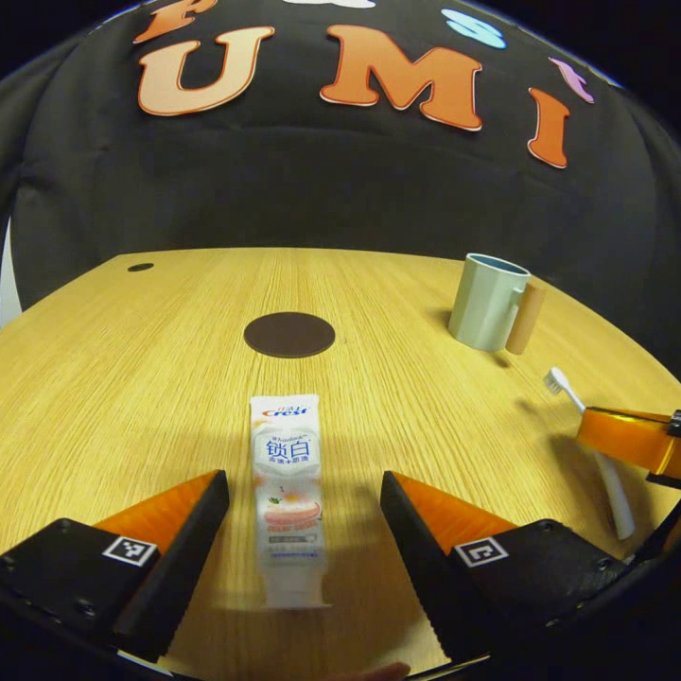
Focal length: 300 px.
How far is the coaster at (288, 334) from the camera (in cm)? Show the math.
Physical span ≈ 10.2 cm
Edges: (243, 334), (335, 334)
Span in pixels = 335 - 243 = 92 px
Depth = focal length × physical span / span in pixels = 300 × 10.2 / 92 = 33.3 cm
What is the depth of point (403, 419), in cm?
22.4
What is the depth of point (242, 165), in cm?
52.9
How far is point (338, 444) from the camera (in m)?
0.202
